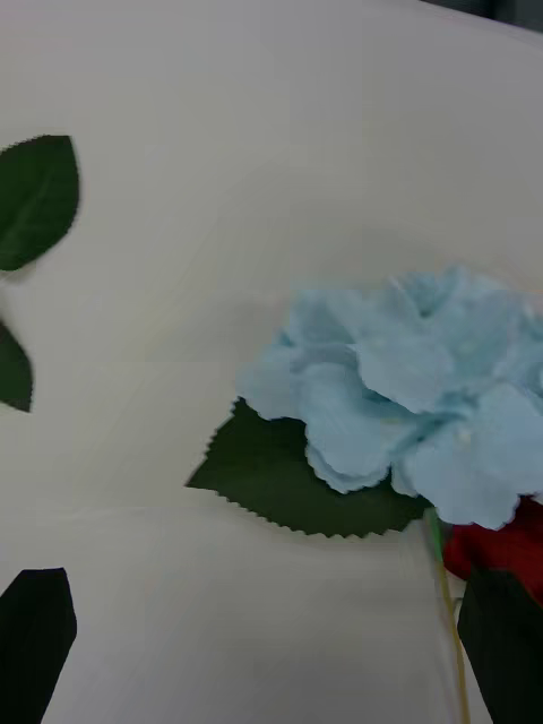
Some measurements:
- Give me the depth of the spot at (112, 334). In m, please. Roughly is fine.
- ~0.23 meters
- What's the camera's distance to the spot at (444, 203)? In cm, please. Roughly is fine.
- ~25 centimeters
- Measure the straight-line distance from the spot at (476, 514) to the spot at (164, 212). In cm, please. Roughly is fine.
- ~20 centimeters
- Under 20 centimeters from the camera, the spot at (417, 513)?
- Yes
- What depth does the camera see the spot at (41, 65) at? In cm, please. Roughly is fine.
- ~23 centimeters
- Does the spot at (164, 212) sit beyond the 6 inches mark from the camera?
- Yes
